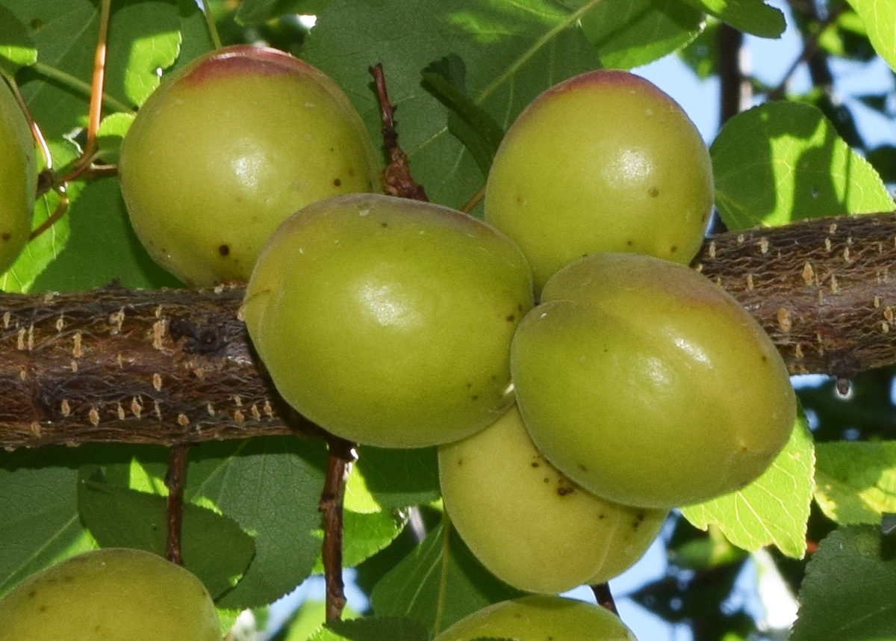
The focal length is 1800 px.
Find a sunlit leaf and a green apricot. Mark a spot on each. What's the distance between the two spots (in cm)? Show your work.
Sunlit leaf: at (767, 501), depth: about 34.5 cm
Green apricot: at (650, 382), depth: about 25.6 cm
Gap across the image: about 4.2 cm
Depth gap = 34.5 - 25.6 = 8.9 cm
Straight-line distance = sqrt(gap across the image^2 + depth gap^2) = sqrt(4.2^2 + 8.9^2) = 9.8 cm
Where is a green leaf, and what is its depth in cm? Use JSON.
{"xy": [149, 530], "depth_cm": 31.1}
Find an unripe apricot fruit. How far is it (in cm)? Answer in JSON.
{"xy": [388, 317], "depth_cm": 26.0}
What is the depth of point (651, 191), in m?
0.281
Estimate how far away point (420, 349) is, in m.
0.262
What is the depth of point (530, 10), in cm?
36.1
